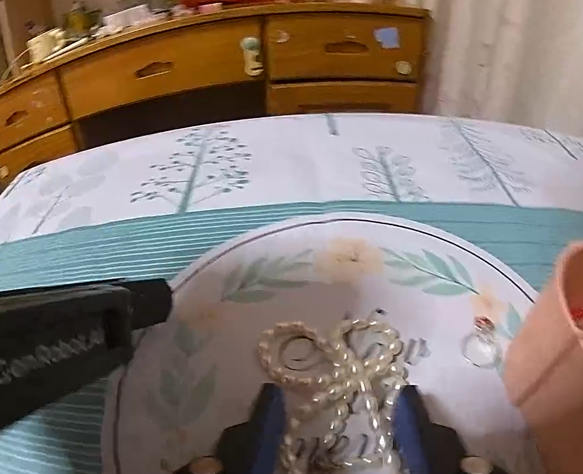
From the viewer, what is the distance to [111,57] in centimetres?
69.5

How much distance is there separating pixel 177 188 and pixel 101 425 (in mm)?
157

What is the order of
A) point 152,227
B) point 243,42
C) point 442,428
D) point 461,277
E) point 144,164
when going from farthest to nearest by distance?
point 243,42
point 144,164
point 152,227
point 461,277
point 442,428

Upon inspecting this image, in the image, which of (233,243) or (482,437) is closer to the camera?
(482,437)

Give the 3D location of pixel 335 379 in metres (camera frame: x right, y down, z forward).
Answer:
(0.015, 0.051, 0.126)

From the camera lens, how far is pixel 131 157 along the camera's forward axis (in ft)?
0.936

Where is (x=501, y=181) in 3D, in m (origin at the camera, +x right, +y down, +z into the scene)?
(0.142, -0.044, 0.223)

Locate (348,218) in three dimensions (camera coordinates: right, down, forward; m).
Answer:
(0.030, -0.010, 0.197)

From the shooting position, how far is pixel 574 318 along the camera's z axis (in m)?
0.125

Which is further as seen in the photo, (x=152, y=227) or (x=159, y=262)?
(x=152, y=227)

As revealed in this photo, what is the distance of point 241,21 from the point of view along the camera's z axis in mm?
678

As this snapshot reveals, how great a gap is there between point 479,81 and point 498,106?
9.4 cm

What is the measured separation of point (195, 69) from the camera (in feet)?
2.420

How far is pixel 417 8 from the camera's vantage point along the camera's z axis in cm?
65.8

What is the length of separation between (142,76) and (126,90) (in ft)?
0.168

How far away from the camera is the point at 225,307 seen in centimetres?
15.7

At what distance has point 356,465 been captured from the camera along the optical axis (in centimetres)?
10.1

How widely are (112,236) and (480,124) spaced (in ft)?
1.021

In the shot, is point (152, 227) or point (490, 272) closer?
point (490, 272)

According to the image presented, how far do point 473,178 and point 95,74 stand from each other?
2.739 feet

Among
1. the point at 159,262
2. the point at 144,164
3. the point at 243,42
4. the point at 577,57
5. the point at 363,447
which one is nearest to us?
the point at 363,447

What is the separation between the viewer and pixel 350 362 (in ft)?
0.430
